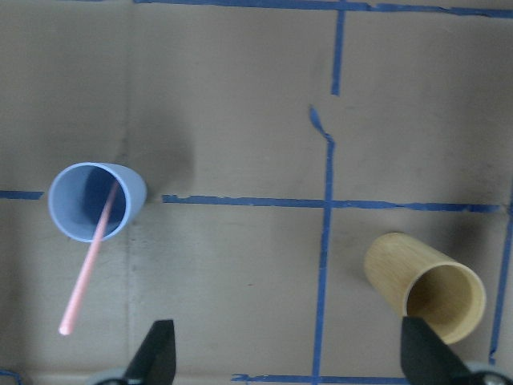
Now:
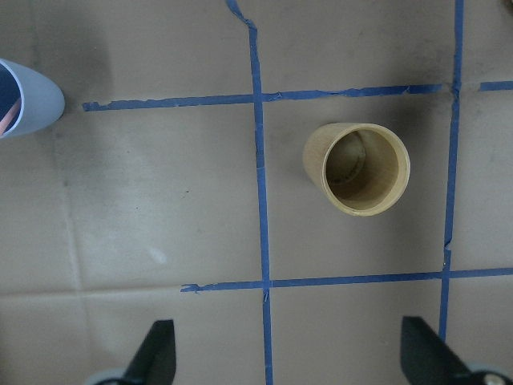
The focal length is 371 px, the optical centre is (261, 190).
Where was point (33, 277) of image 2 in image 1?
[87, 355]
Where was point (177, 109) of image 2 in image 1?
[251, 208]
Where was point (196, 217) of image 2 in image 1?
[256, 310]
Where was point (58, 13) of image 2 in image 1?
[150, 112]
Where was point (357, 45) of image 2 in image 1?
[425, 165]
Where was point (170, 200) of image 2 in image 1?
[233, 292]
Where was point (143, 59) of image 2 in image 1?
[225, 160]
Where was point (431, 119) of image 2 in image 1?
[487, 236]
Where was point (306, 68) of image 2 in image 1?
[376, 181]
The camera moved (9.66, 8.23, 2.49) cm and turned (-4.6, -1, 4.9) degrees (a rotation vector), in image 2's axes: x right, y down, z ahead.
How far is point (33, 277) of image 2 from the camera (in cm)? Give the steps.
Match in image 1: (87, 355)
Lens distortion: small
Without the rotation = (87, 355) rotated by (4.6, 1, -4.9) degrees = (113, 333)
Shift in x = 113 - 33 = 80 px
Pixels from centre = 113 - 261 = -148 px
Depth = (focal length * move right - pixels from centre * move ahead) / shift = (371 * 9.66 - (-148) * 2.49) / 80 = (3583.86 - (-368.52)) / 80 = 3952.38 / 80 = 49.4 cm
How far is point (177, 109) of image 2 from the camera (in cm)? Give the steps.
Match in image 1: (251, 208)
Lens distortion: small
Without the rotation = (251, 208) rotated by (4.6, 1, -4.9) degrees = (258, 179)
Shift in x = 258 - 177 = 81 px
Pixels from centre = 258 - 261 = -3 px
Depth = (focal length * move right - pixels from centre * move ahead) / shift = (371 * 9.66 - (-3) * 2.49) / 81 = (3583.86 - (-7.47)) / 81 = 3591.33 / 81 = 44.3 cm
